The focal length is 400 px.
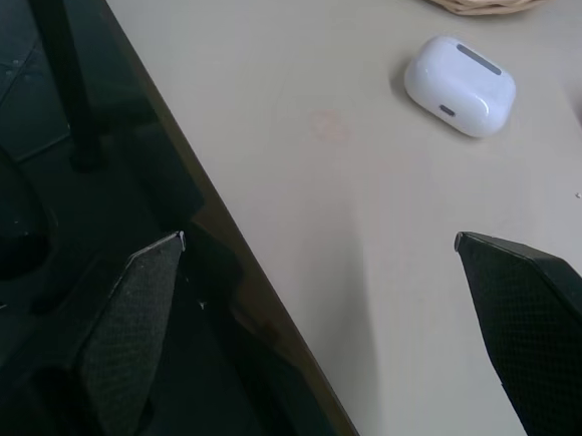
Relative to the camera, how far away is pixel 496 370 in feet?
0.269

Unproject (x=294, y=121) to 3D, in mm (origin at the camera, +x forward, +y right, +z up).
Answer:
(186, 2, 45)

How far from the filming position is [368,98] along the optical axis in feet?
0.677

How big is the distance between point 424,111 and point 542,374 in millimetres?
170

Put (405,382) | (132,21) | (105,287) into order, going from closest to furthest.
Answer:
1. (105,287)
2. (405,382)
3. (132,21)

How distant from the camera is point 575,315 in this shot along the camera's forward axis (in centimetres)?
6.1

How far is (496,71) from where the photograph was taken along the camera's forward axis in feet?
0.659

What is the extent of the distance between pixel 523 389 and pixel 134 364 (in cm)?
7.1

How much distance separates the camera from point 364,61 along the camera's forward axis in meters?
0.221

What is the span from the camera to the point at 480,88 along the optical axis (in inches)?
7.77

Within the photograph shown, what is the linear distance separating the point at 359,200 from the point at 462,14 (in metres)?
0.177

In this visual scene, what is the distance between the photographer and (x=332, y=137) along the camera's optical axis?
187mm

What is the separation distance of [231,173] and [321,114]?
0.058 meters

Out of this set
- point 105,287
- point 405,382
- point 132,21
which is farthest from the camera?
point 132,21

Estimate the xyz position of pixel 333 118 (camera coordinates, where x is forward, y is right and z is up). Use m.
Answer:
(0.193, 0.021, 0.048)

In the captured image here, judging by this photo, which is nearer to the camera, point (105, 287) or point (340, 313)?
point (105, 287)

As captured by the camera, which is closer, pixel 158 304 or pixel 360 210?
pixel 158 304

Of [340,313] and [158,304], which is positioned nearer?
[158,304]

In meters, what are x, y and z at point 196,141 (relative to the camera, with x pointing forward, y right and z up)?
(0.169, -0.040, 0.033)

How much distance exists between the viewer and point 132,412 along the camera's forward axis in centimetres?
7.0

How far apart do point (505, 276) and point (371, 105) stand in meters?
0.143

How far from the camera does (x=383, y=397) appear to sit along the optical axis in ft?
0.436

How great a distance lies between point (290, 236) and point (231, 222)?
0.024m
